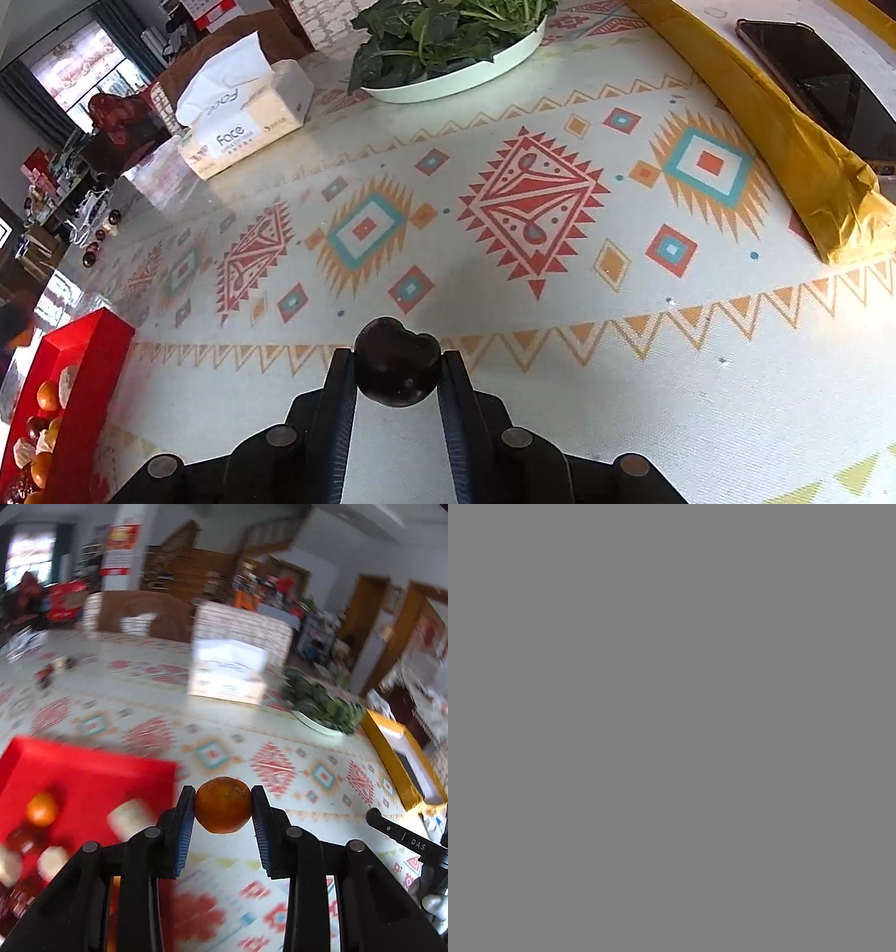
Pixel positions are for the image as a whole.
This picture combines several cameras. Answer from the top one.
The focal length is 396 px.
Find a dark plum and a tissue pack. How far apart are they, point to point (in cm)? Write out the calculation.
Dark plum: at (396, 371), depth ≈ 11.3 cm
Tissue pack: at (244, 115), depth ≈ 34.8 cm
Offset across the image ≈ 22.4 cm
Depth offset = 34.8 - 11.3 = 23.5 cm
Distance = sqrt(offset across the image^2 + depth offset^2) = sqrt(22.4^2 + 23.5^2) = 32.5 cm
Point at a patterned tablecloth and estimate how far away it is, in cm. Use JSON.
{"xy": [527, 213], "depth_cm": 17.3}
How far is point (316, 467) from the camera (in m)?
0.072
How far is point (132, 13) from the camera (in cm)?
492.9
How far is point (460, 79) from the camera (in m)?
0.254
